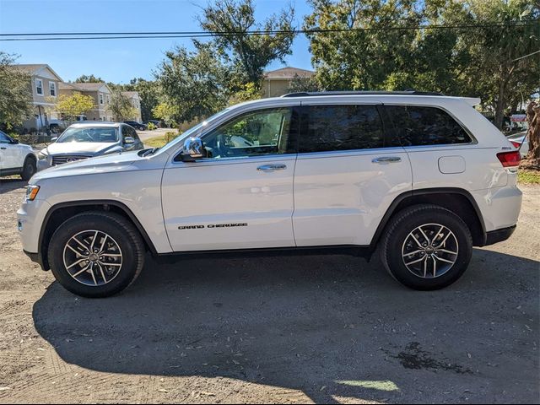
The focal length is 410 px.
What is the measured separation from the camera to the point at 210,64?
983 inches

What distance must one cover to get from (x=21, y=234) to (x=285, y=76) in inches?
1446

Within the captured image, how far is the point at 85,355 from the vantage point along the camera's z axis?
3172mm

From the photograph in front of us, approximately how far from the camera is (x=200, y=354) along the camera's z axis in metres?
3.15

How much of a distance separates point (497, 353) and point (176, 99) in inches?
947

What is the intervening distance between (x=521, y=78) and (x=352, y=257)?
93.3ft

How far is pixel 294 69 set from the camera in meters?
41.7

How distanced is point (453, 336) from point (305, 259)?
2115 mm

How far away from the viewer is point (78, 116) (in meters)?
49.2

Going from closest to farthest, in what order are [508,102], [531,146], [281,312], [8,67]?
[281,312], [531,146], [8,67], [508,102]

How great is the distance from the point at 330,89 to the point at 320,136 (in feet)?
72.9

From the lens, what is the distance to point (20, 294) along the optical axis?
4.29 meters

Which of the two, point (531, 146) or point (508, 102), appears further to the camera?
point (508, 102)

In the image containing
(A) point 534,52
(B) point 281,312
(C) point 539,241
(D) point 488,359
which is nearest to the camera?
(D) point 488,359

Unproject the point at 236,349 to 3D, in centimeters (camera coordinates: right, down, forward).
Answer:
(-26, 116, 322)

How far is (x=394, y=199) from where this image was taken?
158 inches

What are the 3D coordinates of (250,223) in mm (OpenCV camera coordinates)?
(-193, 201, 3965)

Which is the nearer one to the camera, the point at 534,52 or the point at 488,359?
the point at 488,359

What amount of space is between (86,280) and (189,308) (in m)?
1.10

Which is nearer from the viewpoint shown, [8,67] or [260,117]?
[260,117]

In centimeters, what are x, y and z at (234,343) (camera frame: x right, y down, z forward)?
(-28, 114, 330)

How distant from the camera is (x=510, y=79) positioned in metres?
27.1

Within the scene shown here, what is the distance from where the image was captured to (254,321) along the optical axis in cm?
367
